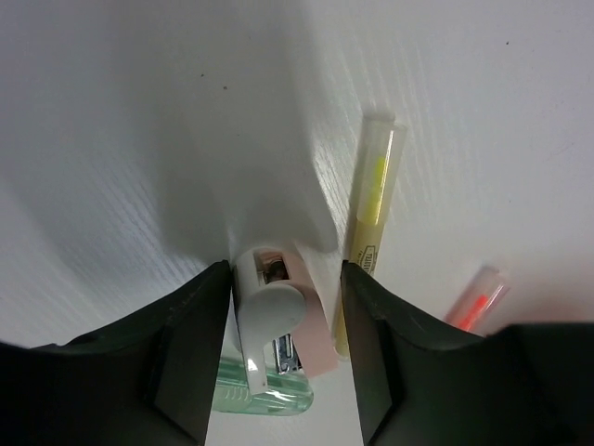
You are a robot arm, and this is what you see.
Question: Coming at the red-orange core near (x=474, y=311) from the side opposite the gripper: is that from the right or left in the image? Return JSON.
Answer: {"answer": "right"}

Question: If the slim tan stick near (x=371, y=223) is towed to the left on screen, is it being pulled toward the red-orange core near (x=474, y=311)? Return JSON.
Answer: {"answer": "no"}

